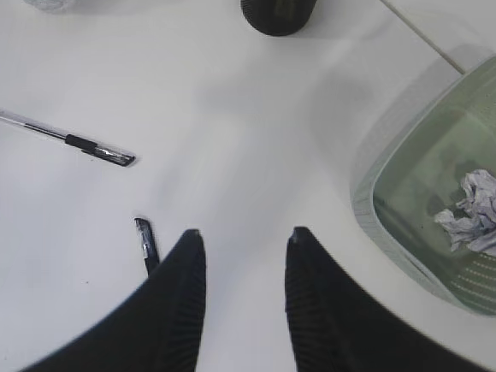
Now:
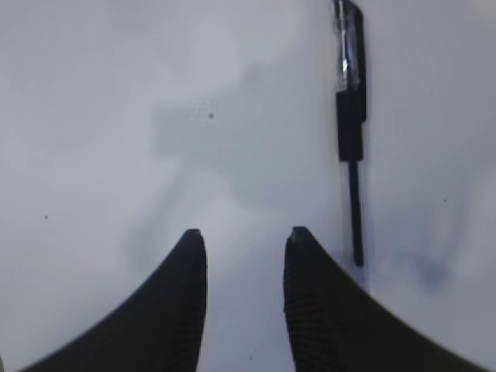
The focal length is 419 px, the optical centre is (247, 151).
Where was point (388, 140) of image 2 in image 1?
hidden
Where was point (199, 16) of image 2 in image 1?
[75, 237]
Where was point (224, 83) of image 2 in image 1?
[91, 265]
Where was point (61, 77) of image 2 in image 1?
[7, 281]
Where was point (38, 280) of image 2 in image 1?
out of view
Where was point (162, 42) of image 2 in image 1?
[58, 253]
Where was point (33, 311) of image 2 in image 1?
out of view
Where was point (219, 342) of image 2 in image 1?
out of view
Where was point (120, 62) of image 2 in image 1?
[37, 267]
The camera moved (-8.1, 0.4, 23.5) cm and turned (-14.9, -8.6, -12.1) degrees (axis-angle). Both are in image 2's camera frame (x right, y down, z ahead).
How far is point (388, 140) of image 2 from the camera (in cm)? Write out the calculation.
Same point in image 1: hidden, so can't triangulate
Depth ≈ 18.5 cm
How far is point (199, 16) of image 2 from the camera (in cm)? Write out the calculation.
Same point in image 1: (75, 237)
Lens distortion: small
With the camera's turn undone = (75, 237) rotated by (14.9, 8.6, 12.1) degrees = (144, 97)
Disparity in y = 97 - 16 = 81 px
Pixels from centre = 97 - 151 = -54 px
Depth = (focal length × move down - pixels from centre × move ahead) / disparity = (419 × 0.4 - (-54) × 23.5) / 81 = (167.6 - (-1269)) / 81 = 1436.6 / 81 = 17.7 cm
